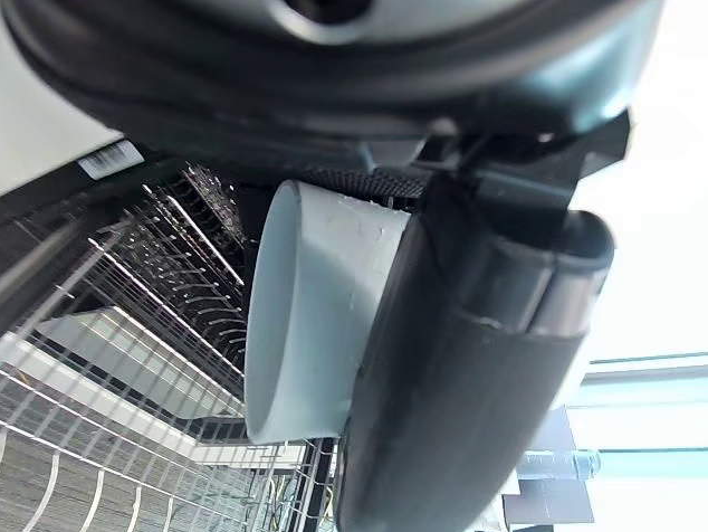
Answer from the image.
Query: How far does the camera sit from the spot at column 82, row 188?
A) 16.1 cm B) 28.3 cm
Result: B) 28.3 cm
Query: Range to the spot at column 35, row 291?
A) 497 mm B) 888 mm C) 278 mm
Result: C) 278 mm
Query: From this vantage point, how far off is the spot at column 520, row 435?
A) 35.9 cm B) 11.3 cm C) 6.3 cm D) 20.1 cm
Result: C) 6.3 cm
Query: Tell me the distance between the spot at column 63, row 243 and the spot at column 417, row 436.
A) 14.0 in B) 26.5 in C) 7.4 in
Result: A) 14.0 in
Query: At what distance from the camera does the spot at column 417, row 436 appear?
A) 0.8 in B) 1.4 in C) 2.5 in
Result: C) 2.5 in
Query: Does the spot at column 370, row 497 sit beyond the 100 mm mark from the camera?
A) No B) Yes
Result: A) No
